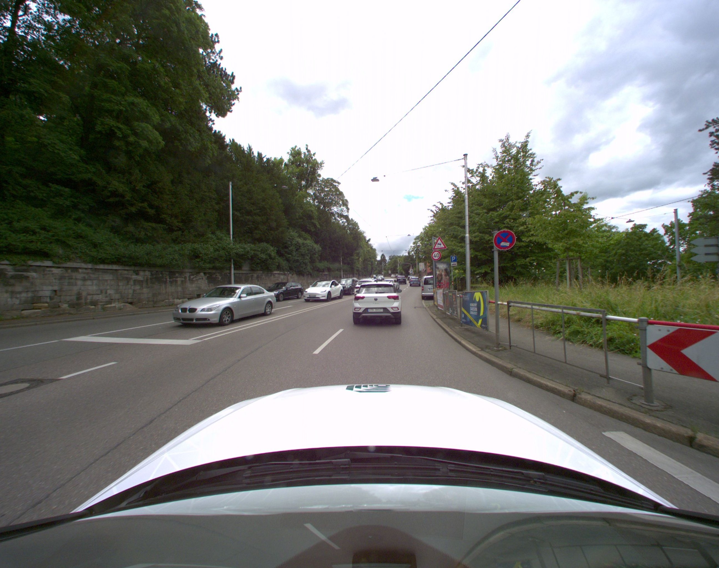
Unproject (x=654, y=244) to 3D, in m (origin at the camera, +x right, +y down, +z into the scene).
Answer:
(35.23, -4.59, 32.67)

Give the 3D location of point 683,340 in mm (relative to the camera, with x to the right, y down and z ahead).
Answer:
(3382, 610, 2852)

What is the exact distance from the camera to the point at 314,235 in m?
37.5

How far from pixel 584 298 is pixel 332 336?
20.9 ft

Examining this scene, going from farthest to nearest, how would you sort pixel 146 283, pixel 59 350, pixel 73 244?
pixel 146 283
pixel 73 244
pixel 59 350

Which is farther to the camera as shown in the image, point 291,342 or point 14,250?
point 14,250

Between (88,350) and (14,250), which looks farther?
(14,250)

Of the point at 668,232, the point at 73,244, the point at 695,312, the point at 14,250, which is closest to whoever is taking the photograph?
the point at 695,312

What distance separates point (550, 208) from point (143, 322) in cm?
1690

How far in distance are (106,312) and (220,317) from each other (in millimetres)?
7627

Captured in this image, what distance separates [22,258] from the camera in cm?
1018

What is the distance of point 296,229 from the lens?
32625 millimetres

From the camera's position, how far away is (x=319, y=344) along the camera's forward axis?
22.1 feet

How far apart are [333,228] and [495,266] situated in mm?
25787

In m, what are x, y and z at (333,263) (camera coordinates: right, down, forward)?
(-4.88, -2.98, 41.71)

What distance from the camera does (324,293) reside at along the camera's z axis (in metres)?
19.6

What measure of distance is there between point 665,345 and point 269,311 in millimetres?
12494

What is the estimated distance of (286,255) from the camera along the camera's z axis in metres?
28.0

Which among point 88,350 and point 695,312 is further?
point 88,350

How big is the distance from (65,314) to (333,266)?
2982cm

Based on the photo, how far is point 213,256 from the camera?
60.2 ft

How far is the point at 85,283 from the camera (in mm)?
11980

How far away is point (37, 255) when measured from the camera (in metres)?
10.8
